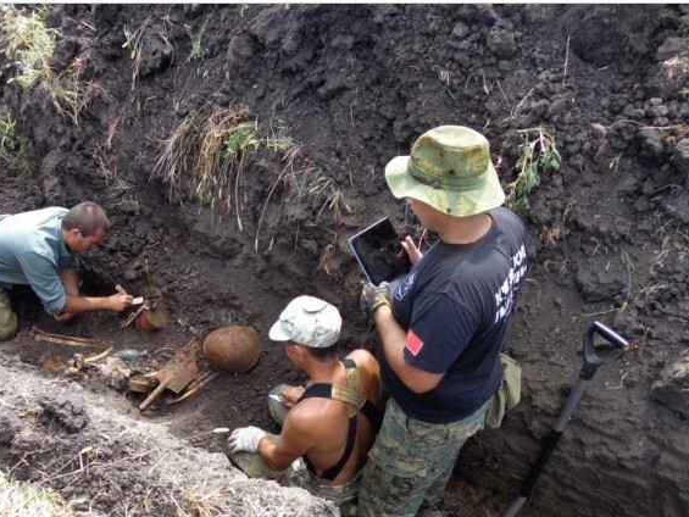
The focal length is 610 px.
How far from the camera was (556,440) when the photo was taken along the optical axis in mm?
3275

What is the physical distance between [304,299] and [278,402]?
0.99m

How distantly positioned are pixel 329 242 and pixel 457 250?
1.62 meters

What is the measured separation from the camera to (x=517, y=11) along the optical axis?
12.1 feet

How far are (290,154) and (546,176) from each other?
160cm

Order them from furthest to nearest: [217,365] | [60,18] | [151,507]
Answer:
1. [60,18]
2. [217,365]
3. [151,507]

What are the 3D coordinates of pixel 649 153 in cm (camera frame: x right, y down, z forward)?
(167, -58, 338)

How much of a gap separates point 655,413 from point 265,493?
2.05 meters

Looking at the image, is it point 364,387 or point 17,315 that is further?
point 17,315

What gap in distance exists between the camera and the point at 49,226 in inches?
157

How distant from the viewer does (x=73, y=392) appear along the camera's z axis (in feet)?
10.3

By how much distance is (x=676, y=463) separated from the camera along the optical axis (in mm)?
3113

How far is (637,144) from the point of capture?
11.3 ft

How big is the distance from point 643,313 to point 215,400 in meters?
2.63

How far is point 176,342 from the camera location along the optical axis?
4329 millimetres

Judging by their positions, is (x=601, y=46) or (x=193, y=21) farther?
(x=193, y=21)

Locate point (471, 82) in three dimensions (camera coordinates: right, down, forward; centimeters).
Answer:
(77, -107, 373)

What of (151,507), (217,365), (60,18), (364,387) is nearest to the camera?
(151,507)

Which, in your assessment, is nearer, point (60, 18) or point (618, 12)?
point (618, 12)

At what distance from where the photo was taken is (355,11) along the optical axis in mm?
4001

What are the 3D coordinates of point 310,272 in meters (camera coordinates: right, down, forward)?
(-0.22, 0.09, 4.00)

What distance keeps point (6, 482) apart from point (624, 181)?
3353 millimetres

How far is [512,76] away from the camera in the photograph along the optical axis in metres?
3.65
